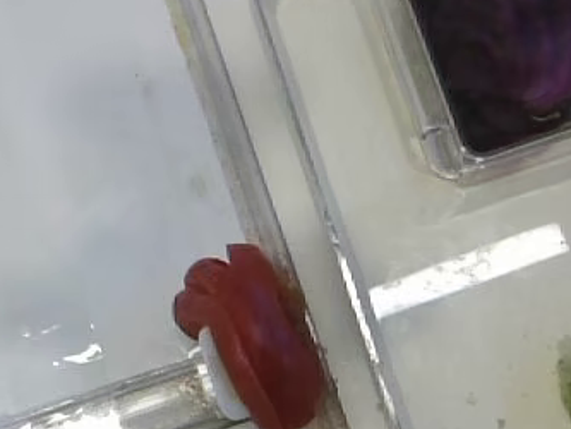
Query: Let me know the length of the tomato slices. In millimeters, please. Roughly is fine. Digits only.
Result: 80
Query: Camera distance of the tomato slices? In millimeters, please. Roughly is fine. Digits only.
Result: 326
